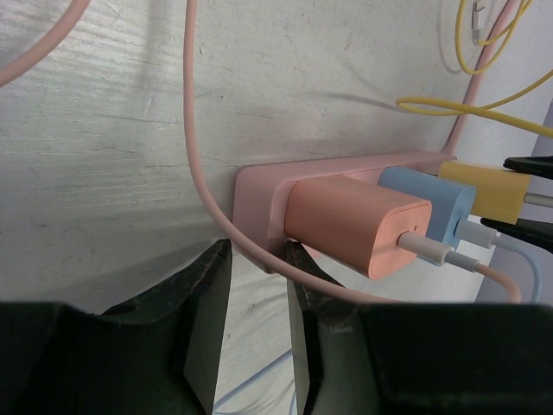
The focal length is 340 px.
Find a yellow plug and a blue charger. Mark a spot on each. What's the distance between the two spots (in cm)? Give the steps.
Yellow plug: pixel (502, 189), depth ≈ 17.8 cm
Blue charger: pixel (452, 198), depth ≈ 16.3 cm
Difference in the image plane ≈ 3.6 cm
Depth difference = 17.8 - 16.3 = 1.5 cm
Straight-line distance = sqrt(difference in the image plane^2 + depth difference^2) = sqrt(3.6^2 + 1.5^2) = 3.9 cm
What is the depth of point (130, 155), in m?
0.117
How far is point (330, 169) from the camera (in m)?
0.164
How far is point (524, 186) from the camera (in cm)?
17.4
